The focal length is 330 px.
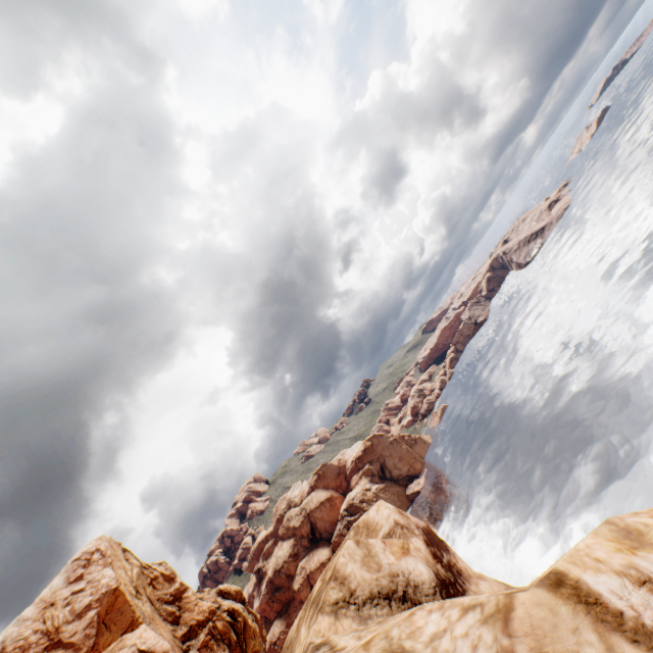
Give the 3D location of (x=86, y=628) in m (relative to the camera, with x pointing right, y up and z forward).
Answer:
(-20.66, -25.93, 28.08)

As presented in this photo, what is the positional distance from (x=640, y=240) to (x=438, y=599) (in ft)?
283

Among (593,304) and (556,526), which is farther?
(593,304)

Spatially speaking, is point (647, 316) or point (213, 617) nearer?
point (213, 617)

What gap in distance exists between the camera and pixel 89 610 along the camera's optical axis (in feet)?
95.6

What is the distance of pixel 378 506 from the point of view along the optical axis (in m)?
4.68

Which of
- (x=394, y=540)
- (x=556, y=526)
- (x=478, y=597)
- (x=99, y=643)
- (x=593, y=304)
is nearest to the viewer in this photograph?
(x=478, y=597)

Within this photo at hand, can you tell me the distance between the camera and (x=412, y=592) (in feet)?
10.0

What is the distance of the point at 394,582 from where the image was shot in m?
3.19

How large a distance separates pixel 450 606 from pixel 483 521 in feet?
226

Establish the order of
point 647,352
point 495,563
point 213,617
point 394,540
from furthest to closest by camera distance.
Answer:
point 495,563
point 647,352
point 213,617
point 394,540

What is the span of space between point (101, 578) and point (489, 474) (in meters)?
62.9

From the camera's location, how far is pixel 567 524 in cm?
3969

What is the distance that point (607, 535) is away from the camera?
1.86 metres

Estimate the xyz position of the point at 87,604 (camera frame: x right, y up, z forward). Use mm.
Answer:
(-21641, -25148, 29531)

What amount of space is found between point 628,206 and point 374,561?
106 meters

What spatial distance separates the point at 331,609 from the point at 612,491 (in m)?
49.2

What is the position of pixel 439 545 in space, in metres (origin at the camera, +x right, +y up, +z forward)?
(1.38, -2.69, 4.01)

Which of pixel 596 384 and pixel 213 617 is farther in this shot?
pixel 596 384

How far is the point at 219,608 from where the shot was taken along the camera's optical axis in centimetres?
4003

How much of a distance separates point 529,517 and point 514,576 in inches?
315

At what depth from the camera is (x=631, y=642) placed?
1312mm

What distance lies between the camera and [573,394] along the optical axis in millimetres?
53781
